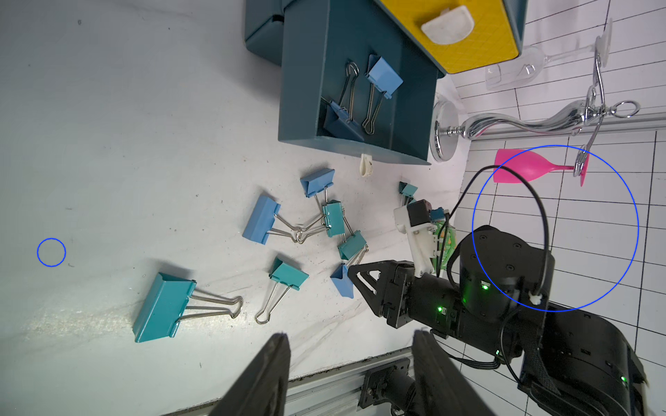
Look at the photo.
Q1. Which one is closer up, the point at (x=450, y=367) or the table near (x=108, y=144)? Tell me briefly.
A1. That would be the point at (x=450, y=367).

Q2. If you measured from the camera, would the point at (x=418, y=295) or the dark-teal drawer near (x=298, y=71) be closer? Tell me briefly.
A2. the dark-teal drawer near (x=298, y=71)

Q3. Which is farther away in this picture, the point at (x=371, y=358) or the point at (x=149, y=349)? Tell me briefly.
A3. The point at (x=371, y=358) is further.

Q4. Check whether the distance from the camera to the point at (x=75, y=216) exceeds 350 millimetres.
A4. Nope.

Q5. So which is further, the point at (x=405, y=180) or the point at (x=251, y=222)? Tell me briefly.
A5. My answer is the point at (x=405, y=180).

